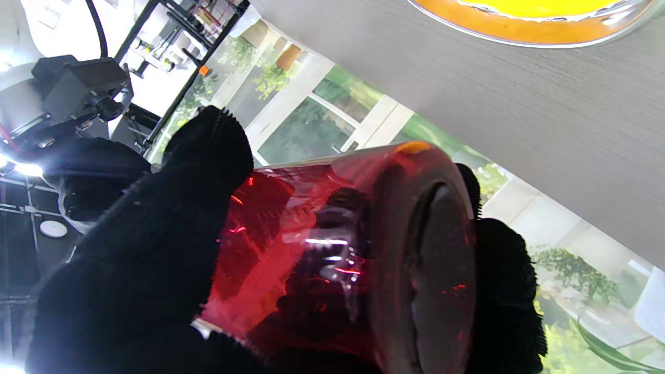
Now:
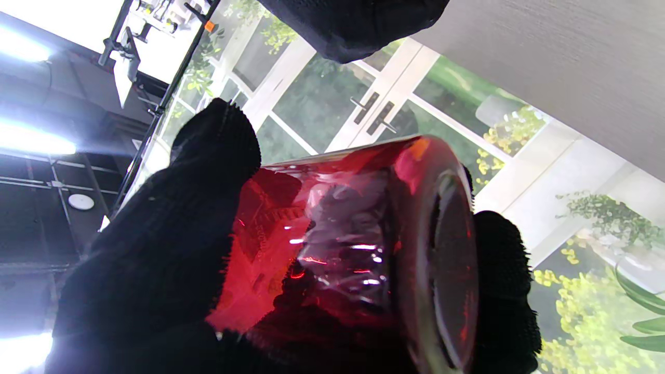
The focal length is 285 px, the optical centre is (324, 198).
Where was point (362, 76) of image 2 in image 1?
[343, 126]
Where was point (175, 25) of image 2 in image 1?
[173, 64]
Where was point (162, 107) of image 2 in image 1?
[150, 141]
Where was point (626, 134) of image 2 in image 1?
[577, 195]
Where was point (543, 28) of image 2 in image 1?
[496, 101]
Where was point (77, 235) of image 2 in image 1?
[44, 263]
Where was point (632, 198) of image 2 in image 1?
[588, 253]
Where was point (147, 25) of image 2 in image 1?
[145, 62]
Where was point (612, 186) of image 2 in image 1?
[569, 241]
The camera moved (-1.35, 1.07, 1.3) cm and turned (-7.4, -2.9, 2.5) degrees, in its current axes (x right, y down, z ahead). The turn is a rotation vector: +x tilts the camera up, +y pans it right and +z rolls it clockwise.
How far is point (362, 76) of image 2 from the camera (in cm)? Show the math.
Match in image 1: (343, 126)
Lens distortion: small
Without the rotation = (343, 126) rotated by (7.4, 2.9, -2.5) degrees = (355, 84)
Shift in y = 84 - 76 = 8 px, too small to triangulate
Estimated depth ≈ 60.2 cm
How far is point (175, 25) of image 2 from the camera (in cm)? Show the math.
Match in image 1: (173, 64)
Lens distortion: small
Without the rotation = (173, 64) rotated by (7.4, 2.9, -2.5) degrees = (174, 27)
Shift in y = 27 - 25 = 2 px, too small to triangulate
Estimated depth ≈ 207.9 cm
